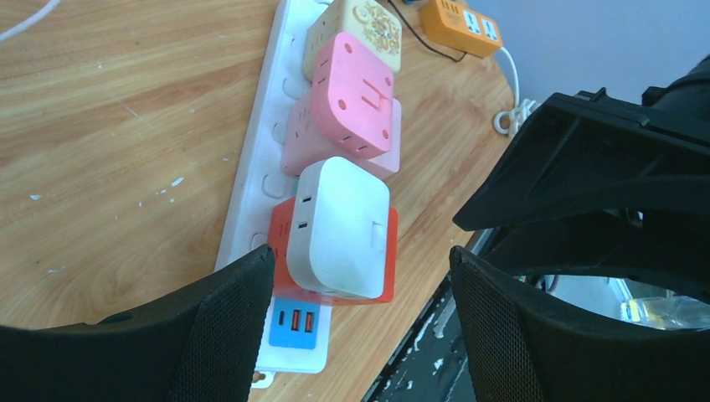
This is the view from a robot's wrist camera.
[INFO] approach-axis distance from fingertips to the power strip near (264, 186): 0.076 meters
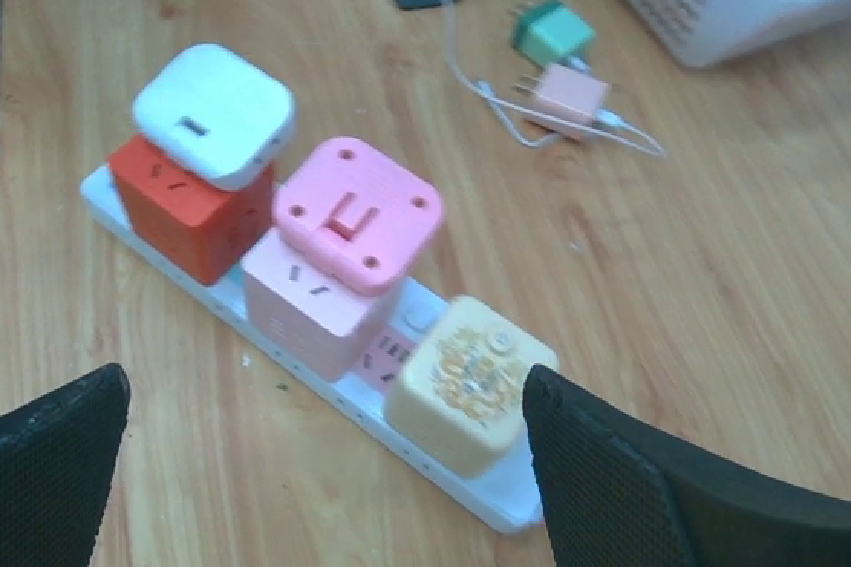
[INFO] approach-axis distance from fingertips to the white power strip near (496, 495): 0.050 meters
